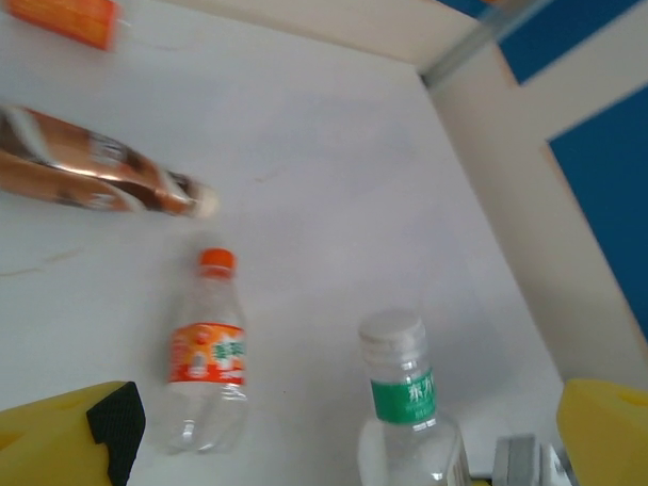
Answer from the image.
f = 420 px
Trimming the image upward from its lower edge, which of the white cap near (x=391, y=334) or the white-capped bottle near (x=410, y=448) is the last to be trimmed off? -> The white cap
Would the white cap near (x=391, y=334) have a bigger row number than the white-capped bottle near (x=410, y=448) in an image array where row 0 is the top? -> No
